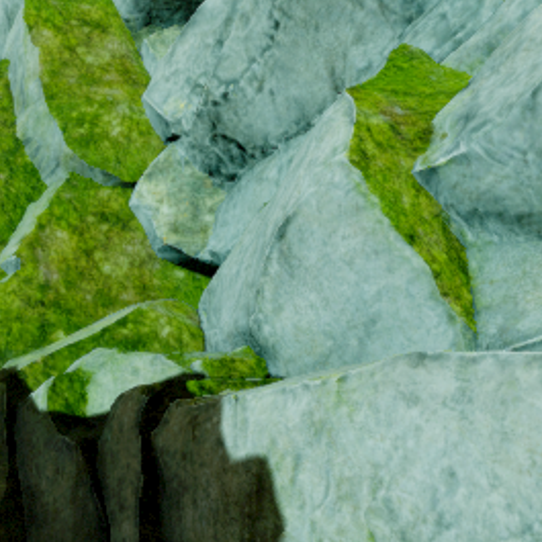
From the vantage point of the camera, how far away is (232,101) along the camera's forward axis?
718 centimetres

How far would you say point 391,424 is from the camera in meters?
2.87

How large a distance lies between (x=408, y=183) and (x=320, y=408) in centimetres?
188

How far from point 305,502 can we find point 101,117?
594cm

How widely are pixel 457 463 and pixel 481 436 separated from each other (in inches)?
5.7

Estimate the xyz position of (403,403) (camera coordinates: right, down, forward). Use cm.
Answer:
(52, 55, 285)

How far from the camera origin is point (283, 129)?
7.08 meters

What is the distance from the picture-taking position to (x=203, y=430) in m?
3.72

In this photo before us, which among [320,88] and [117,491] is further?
[320,88]

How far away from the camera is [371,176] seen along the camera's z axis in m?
4.28

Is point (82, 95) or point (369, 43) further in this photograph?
point (82, 95)

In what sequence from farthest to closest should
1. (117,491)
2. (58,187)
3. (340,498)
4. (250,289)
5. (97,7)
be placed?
1. (97,7)
2. (58,187)
3. (250,289)
4. (117,491)
5. (340,498)

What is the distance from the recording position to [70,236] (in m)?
7.12

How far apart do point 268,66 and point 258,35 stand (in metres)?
0.31

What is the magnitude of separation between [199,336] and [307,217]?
8.09ft

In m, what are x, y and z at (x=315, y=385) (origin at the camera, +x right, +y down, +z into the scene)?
(0.18, 0.54, 3.17)

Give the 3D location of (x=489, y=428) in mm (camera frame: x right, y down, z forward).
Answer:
(747, 566, 2519)

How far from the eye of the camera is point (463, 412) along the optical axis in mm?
2625

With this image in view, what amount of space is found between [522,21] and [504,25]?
40cm

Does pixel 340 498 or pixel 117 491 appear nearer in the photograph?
pixel 340 498

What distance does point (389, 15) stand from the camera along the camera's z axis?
20.2ft

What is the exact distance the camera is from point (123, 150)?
7710 millimetres

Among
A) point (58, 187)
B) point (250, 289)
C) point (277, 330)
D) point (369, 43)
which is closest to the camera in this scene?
point (277, 330)
